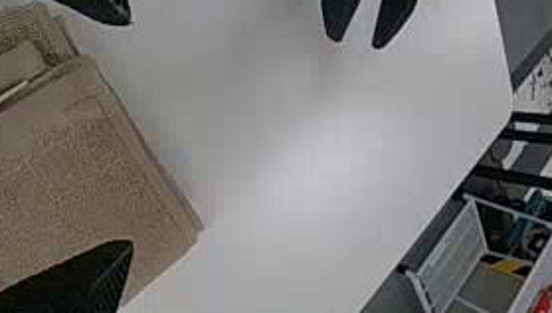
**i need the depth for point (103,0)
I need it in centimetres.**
15.8 centimetres

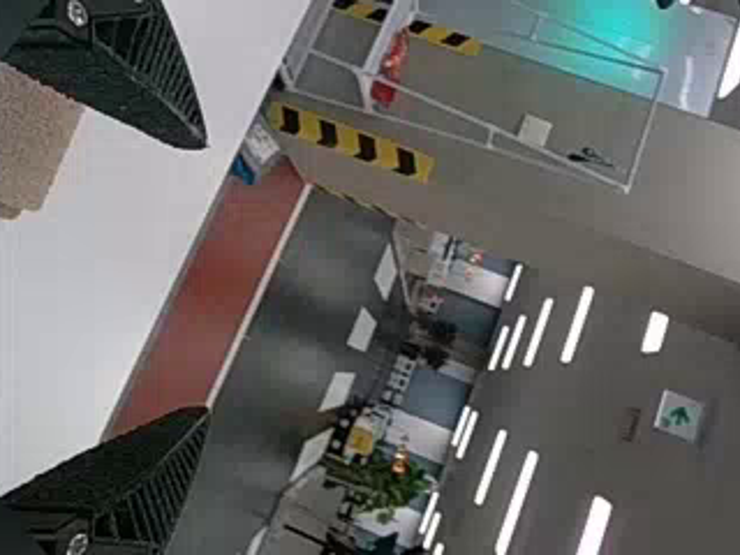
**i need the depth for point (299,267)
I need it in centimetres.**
378.8 centimetres

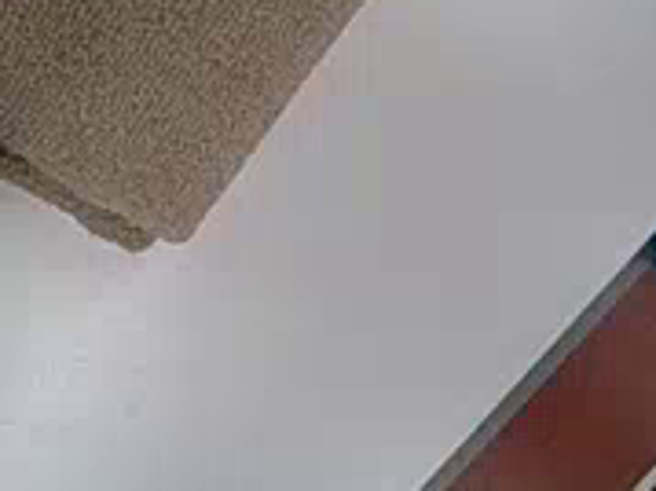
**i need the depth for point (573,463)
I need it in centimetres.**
247.1 centimetres

